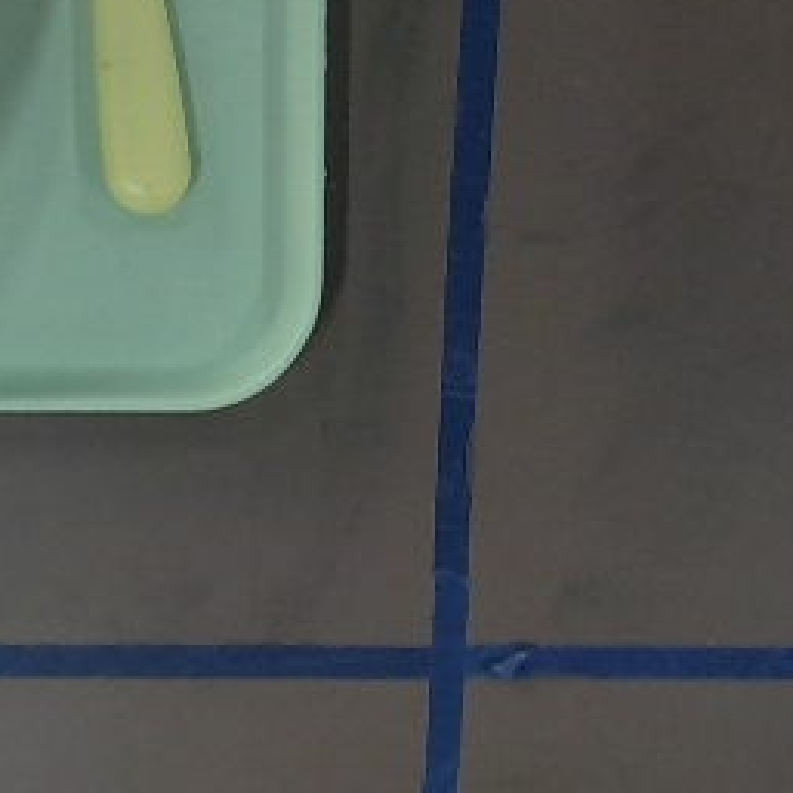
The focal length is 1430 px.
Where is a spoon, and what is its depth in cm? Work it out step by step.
Pixel: (140, 91)
Edges: (92, 26), (169, 17)
Apparent span = sqrt((169 - 92)**2 + (26 - 17)**2) = 78 px
Real span ~ 1.9 cm
Distance = focal length * real span / apparent span = 1430 * 1.9 / 78 = 34.8 cm
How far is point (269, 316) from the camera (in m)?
0.371
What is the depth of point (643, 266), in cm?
38.2
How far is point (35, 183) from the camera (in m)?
0.365
